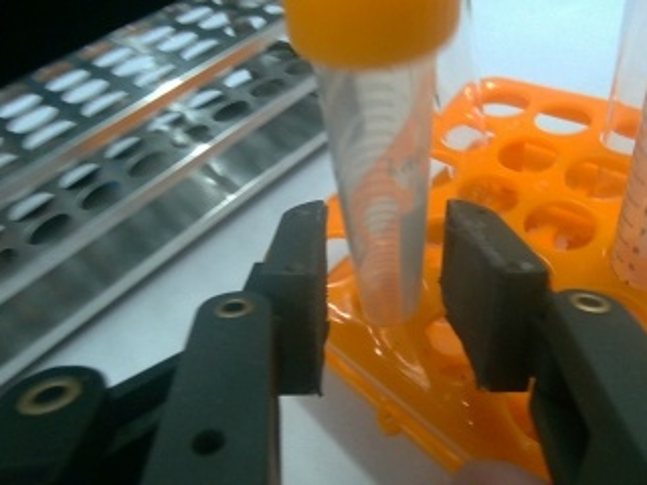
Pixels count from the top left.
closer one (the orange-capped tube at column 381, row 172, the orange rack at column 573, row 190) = The orange-capped tube.
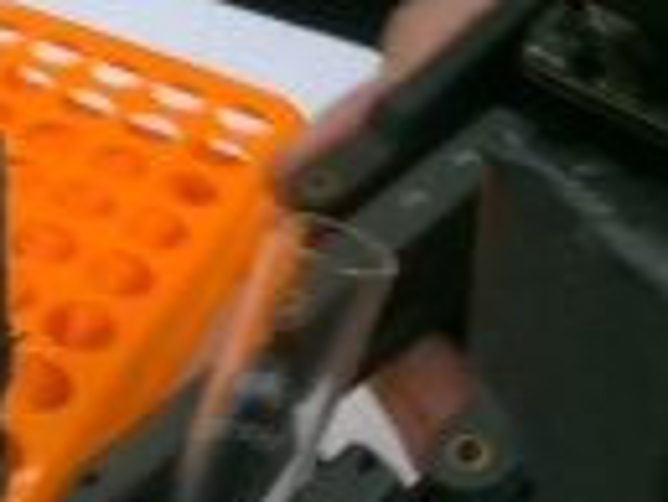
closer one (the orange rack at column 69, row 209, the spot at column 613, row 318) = The spot at column 613, row 318.
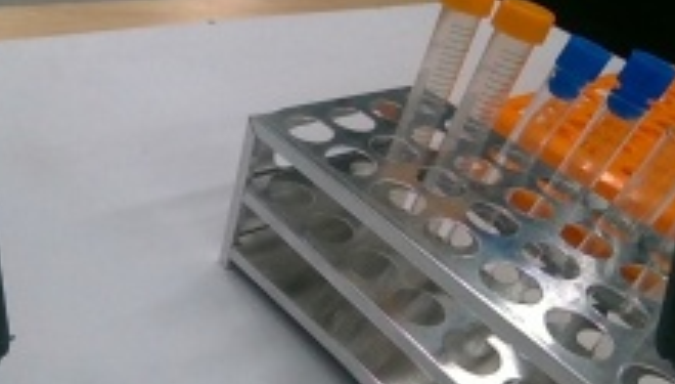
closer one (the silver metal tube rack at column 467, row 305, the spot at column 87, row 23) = The silver metal tube rack at column 467, row 305.
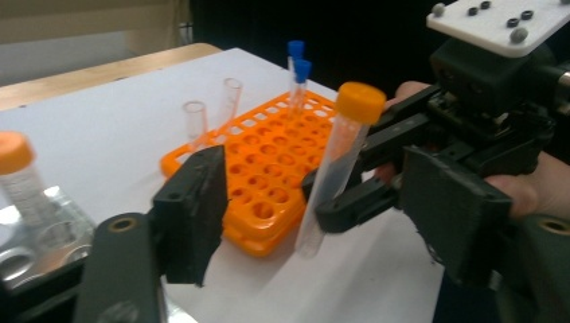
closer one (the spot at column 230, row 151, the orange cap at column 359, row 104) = The orange cap at column 359, row 104.
